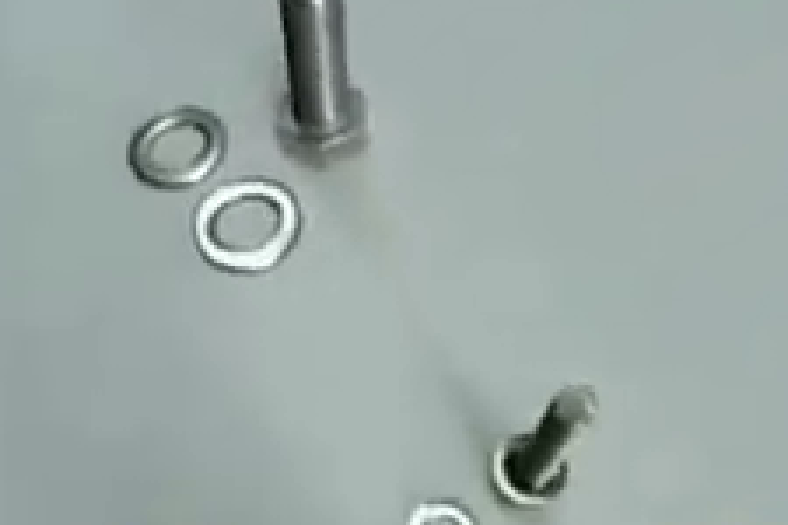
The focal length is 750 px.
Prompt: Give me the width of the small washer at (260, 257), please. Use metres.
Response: roughly 0.036 m

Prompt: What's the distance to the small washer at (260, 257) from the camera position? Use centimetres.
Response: Estimated at 23.2 cm.

